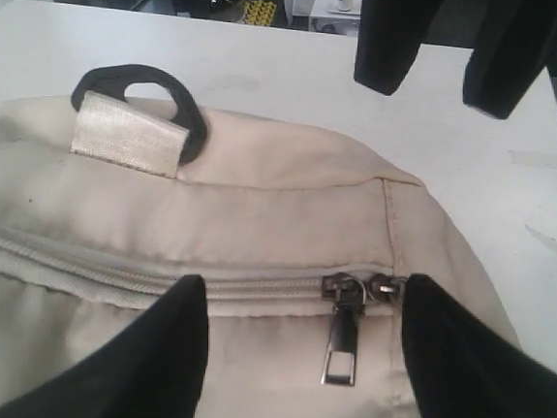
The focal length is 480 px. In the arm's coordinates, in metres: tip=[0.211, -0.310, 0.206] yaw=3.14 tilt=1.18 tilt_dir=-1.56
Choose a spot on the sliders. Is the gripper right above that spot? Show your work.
Sliders: at (343, 288)
Going straight down, the gripper lands at: (309, 379)
Gap right in the image ≈ 0.012 m
Gap up in the image ≈ 0.022 m
Image right, in the arm's axes = (cos(yaw), sin(yaw)) = (cos(3.14), sin(3.14)) = (-1.000, 0.002)
Image up, in the arm's axes = (-sin(yaw), cos(yaw)) = (-0.002, -1.000)
Move = gap right × image right + gap up × image up = 0.012 × (-1.000, 0.002) + 0.022 × (-0.002, -1.000) = (-0.012, -0.022) m
New position = tip + move = (0.211, -0.310) + (-0.012, -0.022) = (0.199, -0.332) m
Length of the move = √((-0.012)² + (-0.022)²) = 0.025 m
Lined up (within 0.02 m)? 0.025 ≥ 0.02, so no
